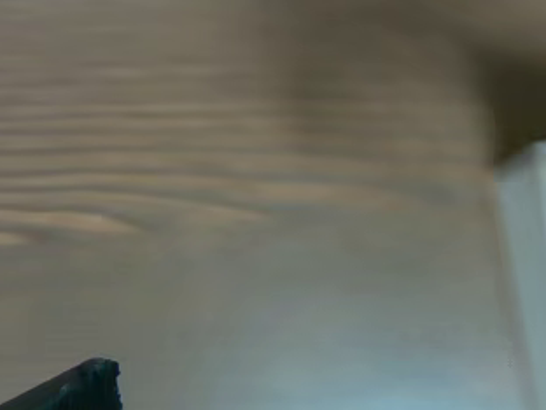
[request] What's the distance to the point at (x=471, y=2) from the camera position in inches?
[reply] around 12.5 inches
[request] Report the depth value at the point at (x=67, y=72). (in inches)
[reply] around 13.9 inches
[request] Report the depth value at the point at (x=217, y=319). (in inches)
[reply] around 12.9 inches
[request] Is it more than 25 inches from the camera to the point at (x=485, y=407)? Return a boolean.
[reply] false
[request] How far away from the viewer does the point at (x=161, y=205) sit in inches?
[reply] around 13.3 inches
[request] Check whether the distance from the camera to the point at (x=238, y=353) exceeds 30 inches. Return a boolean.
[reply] false
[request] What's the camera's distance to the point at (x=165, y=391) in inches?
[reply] around 12.9 inches
